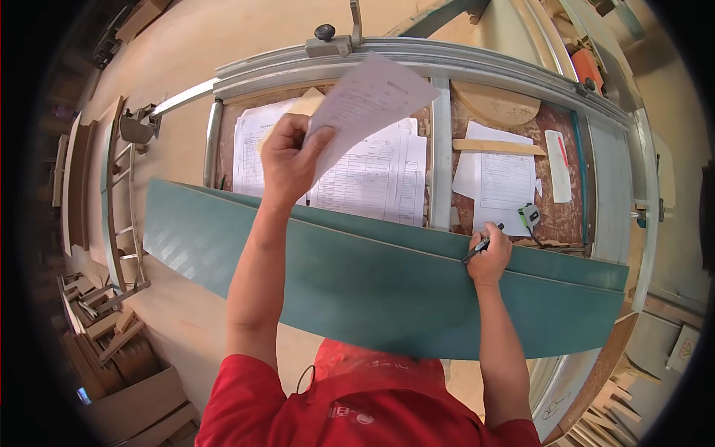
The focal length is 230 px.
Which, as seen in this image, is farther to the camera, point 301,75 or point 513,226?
point 513,226

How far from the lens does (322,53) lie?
439 millimetres

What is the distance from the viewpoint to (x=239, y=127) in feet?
1.822

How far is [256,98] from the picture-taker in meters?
0.543

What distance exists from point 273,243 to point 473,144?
20.26 inches

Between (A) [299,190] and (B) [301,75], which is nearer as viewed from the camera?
(A) [299,190]

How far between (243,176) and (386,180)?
395mm

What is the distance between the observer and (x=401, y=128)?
1.807 feet

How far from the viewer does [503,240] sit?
1.466 ft

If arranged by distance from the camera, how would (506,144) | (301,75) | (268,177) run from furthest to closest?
(506,144) → (301,75) → (268,177)

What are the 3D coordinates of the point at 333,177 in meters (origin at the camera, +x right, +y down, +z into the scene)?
(-0.091, -0.101, 0.561)

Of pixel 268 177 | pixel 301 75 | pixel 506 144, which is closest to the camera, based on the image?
pixel 268 177

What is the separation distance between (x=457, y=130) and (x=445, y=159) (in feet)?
0.345

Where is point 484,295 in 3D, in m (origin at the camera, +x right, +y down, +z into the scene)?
(0.248, 0.167, 0.435)

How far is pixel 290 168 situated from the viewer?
0.919 ft

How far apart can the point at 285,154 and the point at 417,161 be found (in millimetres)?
366

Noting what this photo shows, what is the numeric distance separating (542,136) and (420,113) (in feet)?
1.374

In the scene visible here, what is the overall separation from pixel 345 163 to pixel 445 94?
0.319m

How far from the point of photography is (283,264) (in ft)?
1.152

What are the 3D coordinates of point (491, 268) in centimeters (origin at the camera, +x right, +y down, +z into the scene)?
(26.0, 10.8, 43.6)

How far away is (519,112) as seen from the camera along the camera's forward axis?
515 millimetres

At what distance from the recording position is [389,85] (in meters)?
0.280

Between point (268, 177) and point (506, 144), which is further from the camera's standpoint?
point (506, 144)
